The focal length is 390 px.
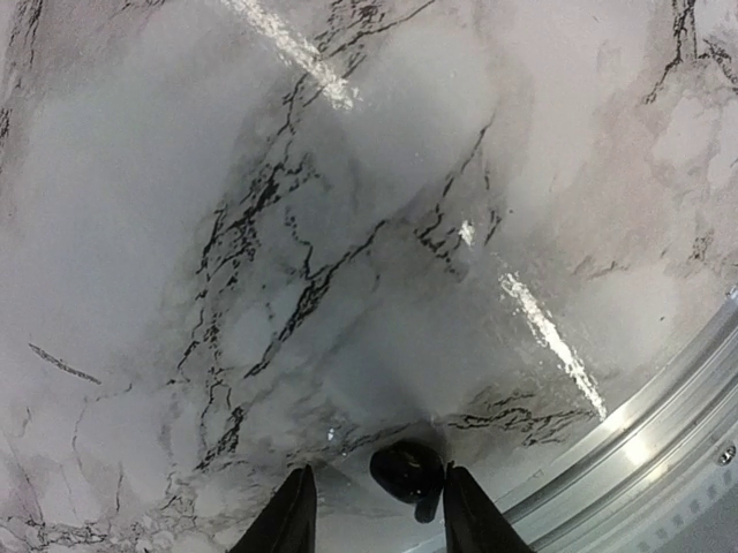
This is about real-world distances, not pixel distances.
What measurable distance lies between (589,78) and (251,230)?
3.06 inches

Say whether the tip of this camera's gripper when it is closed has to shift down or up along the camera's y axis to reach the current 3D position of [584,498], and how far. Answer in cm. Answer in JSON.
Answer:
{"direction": "down", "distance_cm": 2.1}

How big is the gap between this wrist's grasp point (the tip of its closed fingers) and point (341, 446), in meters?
0.015

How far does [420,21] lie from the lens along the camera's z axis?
2.46 inches

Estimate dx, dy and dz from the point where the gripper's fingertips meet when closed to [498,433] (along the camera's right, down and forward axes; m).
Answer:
(0.031, -0.014, 0.001)

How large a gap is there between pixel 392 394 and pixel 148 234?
66 millimetres

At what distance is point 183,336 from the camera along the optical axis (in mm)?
83

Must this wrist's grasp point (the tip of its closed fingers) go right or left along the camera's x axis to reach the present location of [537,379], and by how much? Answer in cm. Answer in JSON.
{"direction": "right", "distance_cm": 3.9}

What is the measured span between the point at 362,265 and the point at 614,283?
5.9 centimetres

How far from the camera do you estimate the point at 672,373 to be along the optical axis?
9.2cm

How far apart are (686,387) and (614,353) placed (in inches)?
1.66

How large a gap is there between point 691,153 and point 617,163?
2.5cm

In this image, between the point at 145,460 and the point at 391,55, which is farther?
the point at 145,460

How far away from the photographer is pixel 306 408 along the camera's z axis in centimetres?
8.9

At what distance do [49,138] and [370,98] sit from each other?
0.254 ft

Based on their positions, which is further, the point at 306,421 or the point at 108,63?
the point at 306,421

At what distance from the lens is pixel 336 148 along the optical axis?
7.1 cm

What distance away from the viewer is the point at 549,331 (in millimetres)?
84

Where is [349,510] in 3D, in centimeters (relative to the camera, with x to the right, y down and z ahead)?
(-0.8, 6.7, 10.3)

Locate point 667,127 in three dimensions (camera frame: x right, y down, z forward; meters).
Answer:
(0.068, -0.037, 0.068)

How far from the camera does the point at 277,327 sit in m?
0.082

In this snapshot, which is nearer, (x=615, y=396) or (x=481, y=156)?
(x=481, y=156)

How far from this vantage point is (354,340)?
0.274ft

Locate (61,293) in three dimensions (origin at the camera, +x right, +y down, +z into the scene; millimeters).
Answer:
(-82, 2, 79)

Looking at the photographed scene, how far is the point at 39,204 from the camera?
7.1 cm
